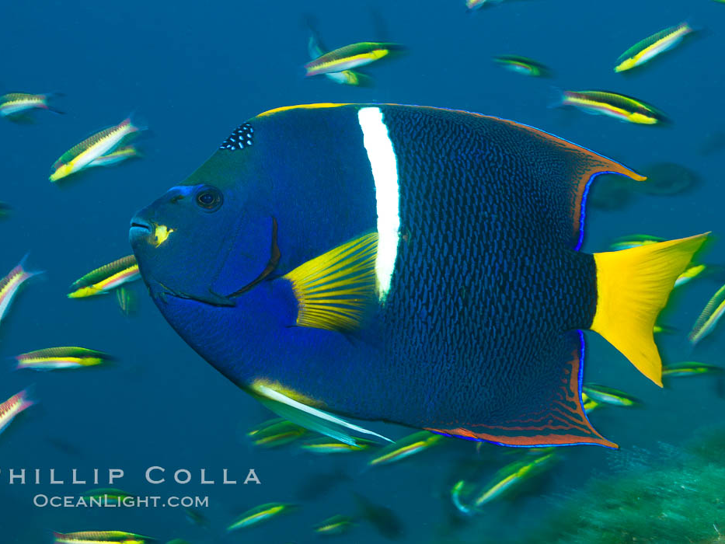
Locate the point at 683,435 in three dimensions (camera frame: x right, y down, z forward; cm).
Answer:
(442, 225, 698)

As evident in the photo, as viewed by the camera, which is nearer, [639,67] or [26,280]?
[26,280]

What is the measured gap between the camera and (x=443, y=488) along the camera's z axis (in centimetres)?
507

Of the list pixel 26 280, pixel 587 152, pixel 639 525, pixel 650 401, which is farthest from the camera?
pixel 650 401

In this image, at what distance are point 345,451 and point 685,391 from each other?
27.3ft

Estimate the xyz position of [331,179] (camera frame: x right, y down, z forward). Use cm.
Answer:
(-5, -14, 77)

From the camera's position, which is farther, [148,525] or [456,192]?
[148,525]

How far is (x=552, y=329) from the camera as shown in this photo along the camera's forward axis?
831mm

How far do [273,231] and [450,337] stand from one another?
0.31m

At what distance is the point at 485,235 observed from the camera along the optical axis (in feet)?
2.63

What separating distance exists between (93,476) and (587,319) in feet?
54.6

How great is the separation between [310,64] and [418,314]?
8.34 ft

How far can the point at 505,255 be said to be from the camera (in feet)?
2.65

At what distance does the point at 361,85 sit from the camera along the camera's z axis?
10.7 feet

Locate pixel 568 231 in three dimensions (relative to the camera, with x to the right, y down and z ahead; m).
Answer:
(0.36, -0.07, 0.87)

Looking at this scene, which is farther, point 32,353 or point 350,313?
point 32,353

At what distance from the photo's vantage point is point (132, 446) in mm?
21556

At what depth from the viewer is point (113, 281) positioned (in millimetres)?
2517

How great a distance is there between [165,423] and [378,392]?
2307cm

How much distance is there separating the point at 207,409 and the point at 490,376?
2339 cm

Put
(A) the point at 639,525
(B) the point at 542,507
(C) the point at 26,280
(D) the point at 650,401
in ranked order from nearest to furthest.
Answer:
(C) the point at 26,280 < (A) the point at 639,525 < (B) the point at 542,507 < (D) the point at 650,401

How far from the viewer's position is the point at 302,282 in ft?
2.27

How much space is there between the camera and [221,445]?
18.7 metres
